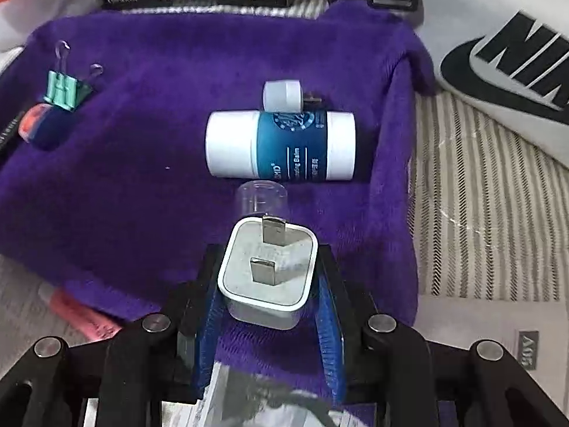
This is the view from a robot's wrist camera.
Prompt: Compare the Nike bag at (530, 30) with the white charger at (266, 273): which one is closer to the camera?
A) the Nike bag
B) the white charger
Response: B)

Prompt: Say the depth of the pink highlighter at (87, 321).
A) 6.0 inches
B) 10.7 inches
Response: A)

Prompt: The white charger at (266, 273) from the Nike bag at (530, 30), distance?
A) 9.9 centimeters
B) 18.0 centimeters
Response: B)

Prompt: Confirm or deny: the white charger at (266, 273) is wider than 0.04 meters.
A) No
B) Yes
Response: A)

